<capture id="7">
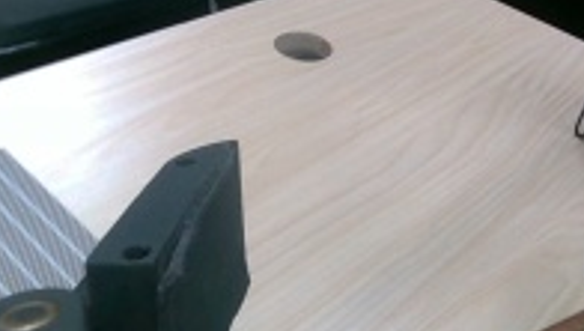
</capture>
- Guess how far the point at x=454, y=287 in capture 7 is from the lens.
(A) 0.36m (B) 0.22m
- A
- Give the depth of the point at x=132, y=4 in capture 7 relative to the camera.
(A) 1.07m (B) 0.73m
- A
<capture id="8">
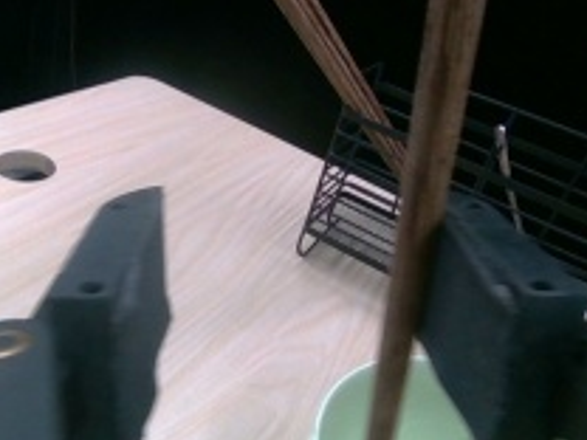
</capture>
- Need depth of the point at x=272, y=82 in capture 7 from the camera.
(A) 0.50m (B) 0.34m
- A
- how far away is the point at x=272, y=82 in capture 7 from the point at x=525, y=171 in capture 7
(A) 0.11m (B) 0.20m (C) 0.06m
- B
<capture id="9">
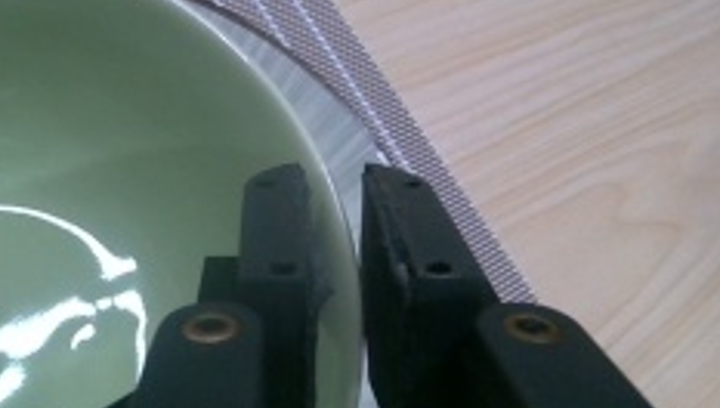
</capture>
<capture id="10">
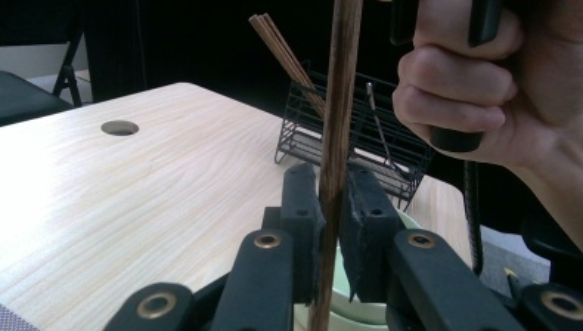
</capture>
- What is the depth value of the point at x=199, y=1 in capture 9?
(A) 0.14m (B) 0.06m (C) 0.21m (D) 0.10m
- C
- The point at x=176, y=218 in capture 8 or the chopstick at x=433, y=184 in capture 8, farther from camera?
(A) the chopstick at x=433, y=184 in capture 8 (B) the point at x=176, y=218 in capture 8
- B
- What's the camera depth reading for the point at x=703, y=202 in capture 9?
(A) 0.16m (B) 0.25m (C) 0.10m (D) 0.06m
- B
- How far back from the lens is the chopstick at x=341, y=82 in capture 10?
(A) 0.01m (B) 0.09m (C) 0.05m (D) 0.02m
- B
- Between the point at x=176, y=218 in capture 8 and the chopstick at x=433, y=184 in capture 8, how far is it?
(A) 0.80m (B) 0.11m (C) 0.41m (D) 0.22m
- C
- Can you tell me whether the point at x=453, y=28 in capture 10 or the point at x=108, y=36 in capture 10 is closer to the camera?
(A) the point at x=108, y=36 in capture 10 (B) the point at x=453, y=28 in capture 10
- B
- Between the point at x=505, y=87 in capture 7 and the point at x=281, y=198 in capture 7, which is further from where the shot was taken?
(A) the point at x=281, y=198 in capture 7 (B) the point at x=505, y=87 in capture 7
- B
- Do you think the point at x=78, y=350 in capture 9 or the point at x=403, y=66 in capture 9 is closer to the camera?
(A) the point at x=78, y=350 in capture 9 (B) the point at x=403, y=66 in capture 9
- A
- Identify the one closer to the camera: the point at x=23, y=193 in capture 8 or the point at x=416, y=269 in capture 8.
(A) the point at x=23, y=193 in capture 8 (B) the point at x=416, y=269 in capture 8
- B
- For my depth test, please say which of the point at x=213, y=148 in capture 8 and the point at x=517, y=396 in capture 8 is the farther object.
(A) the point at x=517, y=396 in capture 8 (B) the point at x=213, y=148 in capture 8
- B
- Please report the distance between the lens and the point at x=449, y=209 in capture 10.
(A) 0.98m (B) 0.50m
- B
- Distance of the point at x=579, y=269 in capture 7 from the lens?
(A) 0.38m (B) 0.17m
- A
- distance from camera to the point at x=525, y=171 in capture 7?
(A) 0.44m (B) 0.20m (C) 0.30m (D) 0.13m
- A
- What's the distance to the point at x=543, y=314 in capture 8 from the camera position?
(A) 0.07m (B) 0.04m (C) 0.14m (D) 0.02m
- A
